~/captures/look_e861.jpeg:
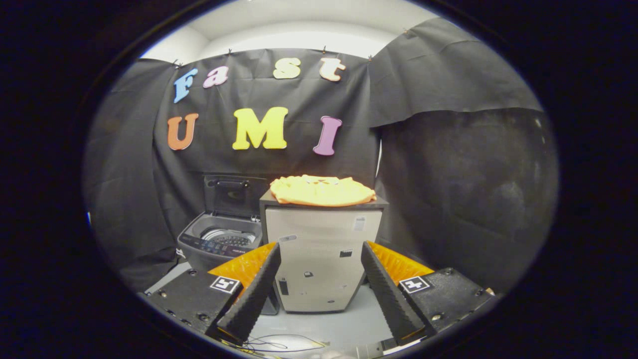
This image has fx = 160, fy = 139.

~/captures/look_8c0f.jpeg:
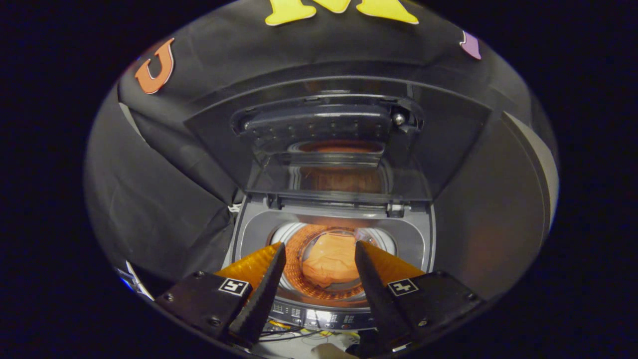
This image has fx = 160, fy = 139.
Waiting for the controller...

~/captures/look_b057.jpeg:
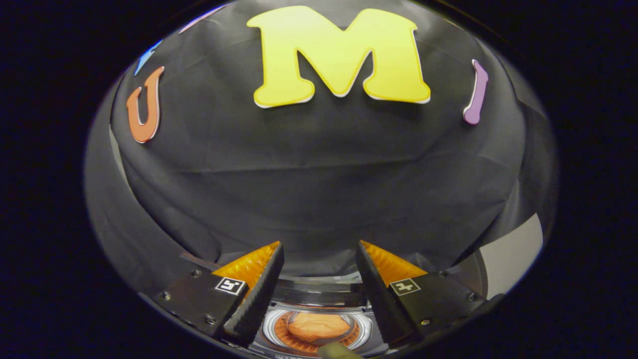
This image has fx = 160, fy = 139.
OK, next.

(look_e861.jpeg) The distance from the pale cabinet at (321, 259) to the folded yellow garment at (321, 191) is 26 cm.
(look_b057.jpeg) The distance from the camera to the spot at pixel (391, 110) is 30 cm.
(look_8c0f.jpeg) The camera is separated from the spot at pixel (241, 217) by 26 cm.
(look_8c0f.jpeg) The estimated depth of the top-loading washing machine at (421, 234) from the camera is 20 cm.
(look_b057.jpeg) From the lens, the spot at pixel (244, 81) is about 24 cm away.
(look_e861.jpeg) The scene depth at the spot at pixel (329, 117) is 98 cm.
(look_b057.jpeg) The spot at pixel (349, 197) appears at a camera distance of 47 cm.
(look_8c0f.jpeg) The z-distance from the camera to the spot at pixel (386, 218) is 23 cm.
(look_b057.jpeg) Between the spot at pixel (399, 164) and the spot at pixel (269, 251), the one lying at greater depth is the spot at pixel (399, 164).
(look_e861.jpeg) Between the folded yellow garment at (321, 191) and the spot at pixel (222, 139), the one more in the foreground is the folded yellow garment at (321, 191).
